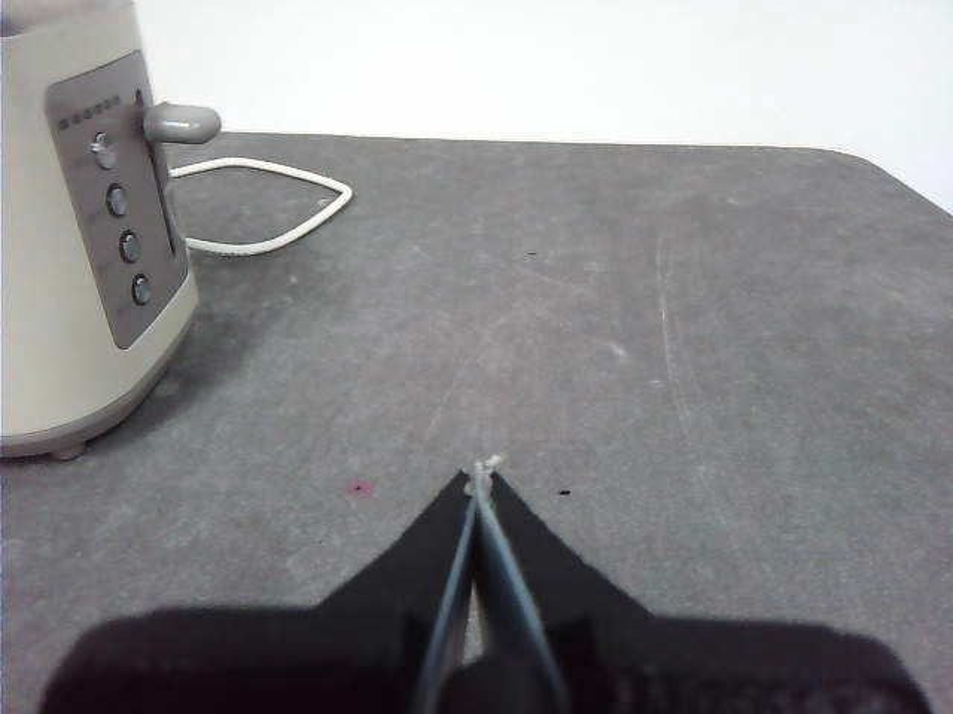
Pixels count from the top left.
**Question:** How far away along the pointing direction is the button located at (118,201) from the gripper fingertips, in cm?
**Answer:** 16.8

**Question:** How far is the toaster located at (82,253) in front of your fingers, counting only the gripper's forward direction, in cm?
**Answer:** 14.1

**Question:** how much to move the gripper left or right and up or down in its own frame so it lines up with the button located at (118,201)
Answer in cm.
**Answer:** 15.2 to the left / 3.1 up

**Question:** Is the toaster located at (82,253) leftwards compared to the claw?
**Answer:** Yes.

